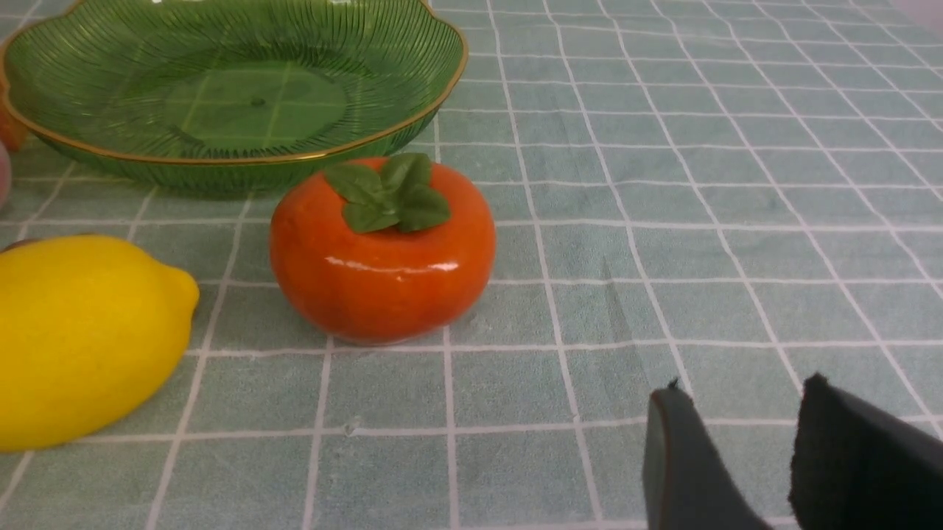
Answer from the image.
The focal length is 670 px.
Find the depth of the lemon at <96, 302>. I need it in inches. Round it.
8 in.
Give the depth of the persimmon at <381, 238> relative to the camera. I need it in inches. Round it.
10 in.
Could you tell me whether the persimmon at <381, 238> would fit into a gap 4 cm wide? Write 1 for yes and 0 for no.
0
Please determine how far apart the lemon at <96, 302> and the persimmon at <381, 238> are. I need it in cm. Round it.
9 cm.
